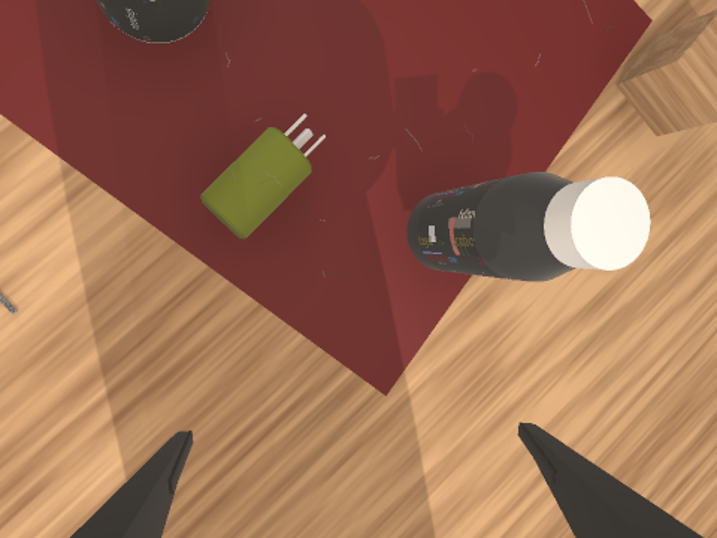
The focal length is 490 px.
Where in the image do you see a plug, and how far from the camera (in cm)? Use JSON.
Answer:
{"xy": [259, 180], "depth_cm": 21.2}

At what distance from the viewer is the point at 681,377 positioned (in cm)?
33.2

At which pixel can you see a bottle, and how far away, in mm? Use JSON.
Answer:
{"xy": [531, 227], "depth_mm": 179}

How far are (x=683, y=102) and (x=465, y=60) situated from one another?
121 millimetres

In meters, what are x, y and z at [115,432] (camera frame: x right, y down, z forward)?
(-0.120, 0.080, 0.234)

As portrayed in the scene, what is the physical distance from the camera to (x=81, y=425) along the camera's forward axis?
0.753 ft

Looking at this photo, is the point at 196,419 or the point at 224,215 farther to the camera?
the point at 196,419

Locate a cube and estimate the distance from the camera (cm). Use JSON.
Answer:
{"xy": [693, 73], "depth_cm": 26.9}

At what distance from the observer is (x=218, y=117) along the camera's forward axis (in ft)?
0.789

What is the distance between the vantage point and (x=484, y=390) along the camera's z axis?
0.957 feet

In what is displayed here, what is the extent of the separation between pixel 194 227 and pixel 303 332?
0.078 m

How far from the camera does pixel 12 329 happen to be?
0.219 metres

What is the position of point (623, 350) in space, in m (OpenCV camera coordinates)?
(0.162, 0.050, 0.318)

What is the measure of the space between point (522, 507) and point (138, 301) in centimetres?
25.1

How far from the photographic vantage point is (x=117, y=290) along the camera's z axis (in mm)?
231

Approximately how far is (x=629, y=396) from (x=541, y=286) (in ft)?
0.312

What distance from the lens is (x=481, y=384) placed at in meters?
0.291

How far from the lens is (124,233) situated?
231mm

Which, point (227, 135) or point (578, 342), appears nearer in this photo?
point (227, 135)
